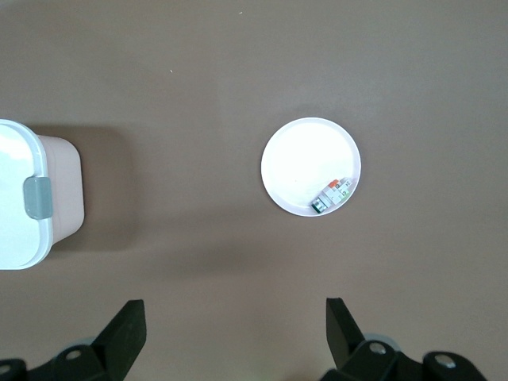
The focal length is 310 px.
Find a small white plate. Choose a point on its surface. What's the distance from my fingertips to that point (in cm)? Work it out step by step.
Where the fingertips would meet: at (235, 303), depth ≈ 16.4 cm
Small white plate: at (311, 152), depth ≈ 58.0 cm
Ahead = object depth - fingertip depth = 58.0 - 16.4 = 41.6 cm
Right of the fingertips ≈ 11.6 cm
Down from the fingertips ≈ -13.3 cm
Straight-line distance = sqrt(ahead^2 + right^2 + down^2) = sqrt(41.6^2 + 11.6^2 + (-13.3)^2) = 45.2 cm
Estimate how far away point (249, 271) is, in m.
0.62
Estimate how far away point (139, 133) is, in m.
0.60
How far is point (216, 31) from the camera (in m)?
0.57
